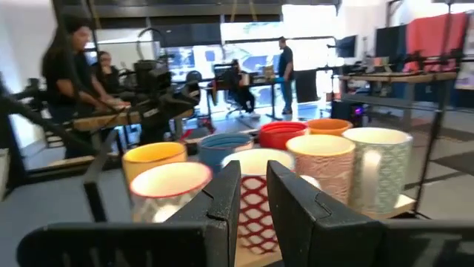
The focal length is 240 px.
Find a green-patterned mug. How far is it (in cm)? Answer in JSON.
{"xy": [382, 144], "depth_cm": 29.9}
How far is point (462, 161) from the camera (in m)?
2.219
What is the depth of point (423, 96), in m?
2.997
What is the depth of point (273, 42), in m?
3.945
